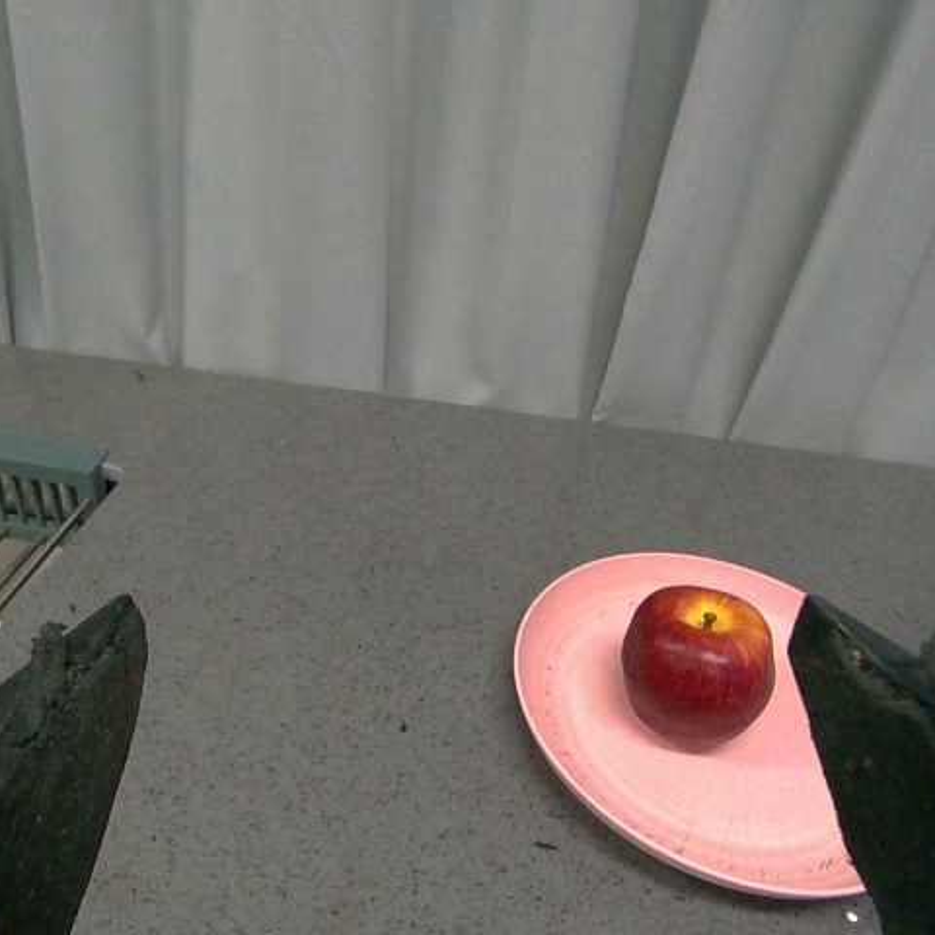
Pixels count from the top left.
Q: Poking the apple so it moves away from the image's vertical centre line: left or right side?
A: Left.
Q: For someone facing the lens head-on, which arm, left or right, would have to reach across their body to touch the apple?
A: Right.
